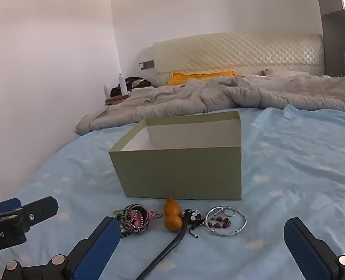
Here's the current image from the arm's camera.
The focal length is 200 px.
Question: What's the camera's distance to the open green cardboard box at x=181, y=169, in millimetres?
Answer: 315

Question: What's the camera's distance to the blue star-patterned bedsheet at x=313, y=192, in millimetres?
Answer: 277

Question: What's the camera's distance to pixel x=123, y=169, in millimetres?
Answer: 355

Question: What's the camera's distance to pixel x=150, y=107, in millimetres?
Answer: 880

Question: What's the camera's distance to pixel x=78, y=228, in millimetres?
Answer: 314

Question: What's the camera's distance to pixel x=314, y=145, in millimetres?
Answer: 420

